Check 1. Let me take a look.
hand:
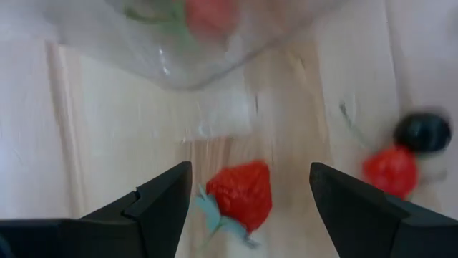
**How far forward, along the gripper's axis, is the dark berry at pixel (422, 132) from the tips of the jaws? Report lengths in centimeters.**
1.1 cm

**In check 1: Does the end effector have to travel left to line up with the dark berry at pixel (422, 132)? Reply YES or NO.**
NO

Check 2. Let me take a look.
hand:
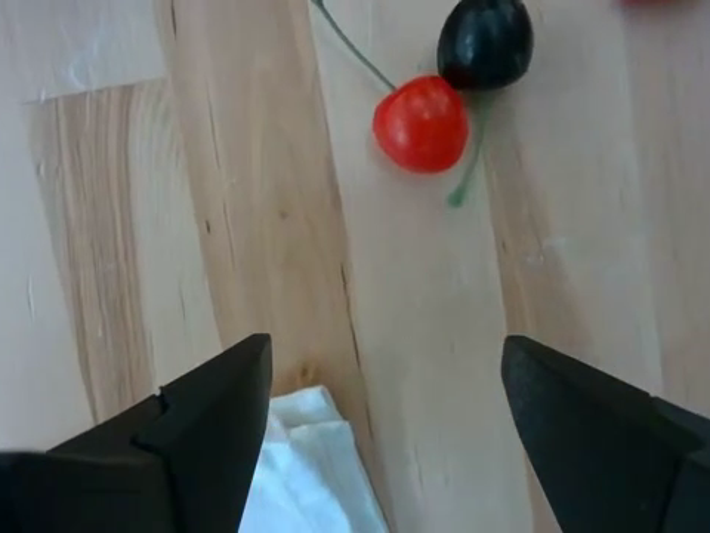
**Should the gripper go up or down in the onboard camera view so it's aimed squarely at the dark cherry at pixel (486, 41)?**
up

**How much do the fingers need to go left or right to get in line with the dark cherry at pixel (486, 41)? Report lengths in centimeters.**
right 2.5 cm

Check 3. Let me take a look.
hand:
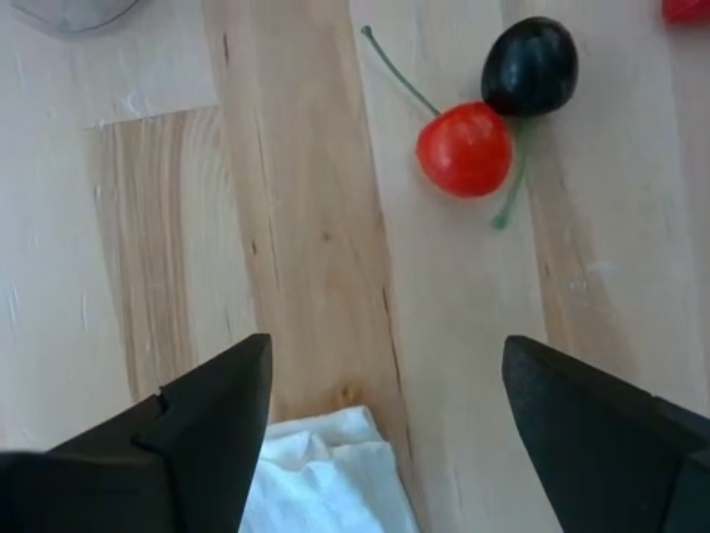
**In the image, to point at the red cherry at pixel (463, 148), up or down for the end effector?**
up

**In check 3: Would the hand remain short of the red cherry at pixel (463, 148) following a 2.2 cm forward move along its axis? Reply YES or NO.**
YES

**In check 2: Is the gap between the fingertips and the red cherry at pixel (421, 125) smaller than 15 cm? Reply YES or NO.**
YES

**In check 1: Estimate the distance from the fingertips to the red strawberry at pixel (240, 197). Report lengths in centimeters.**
1.3 cm

